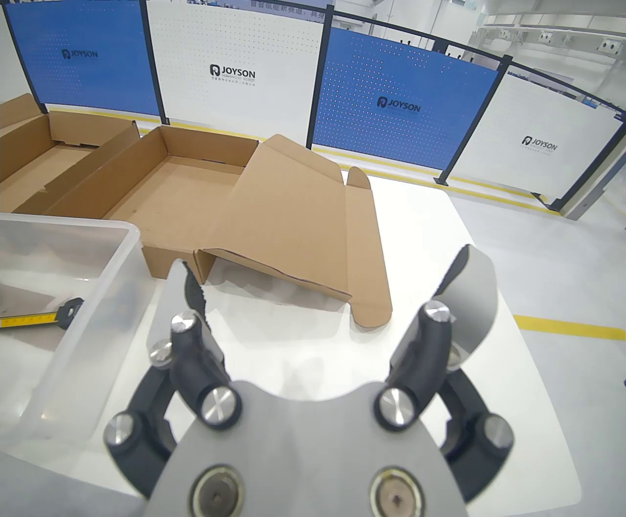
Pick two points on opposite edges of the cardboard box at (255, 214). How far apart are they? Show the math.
Physical size ~ 48.3 cm
Endpoints: (89, 175), (380, 244)
Size in the image = sqrt((380 - 89)**2 + (244 - 175)**2) = 299 px
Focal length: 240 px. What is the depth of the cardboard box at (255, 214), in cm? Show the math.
Distance = focal length * physical size / size in the image = 240 * 48.3 / 299 = 38.8 cm
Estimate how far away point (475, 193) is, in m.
2.34
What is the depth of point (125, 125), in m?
0.46
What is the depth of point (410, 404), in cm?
5.3
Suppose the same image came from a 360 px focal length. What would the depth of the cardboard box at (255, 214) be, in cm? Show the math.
Distance = focal length * physical size / size in the image = 360 * 48.3 / 299 = 58.2 cm
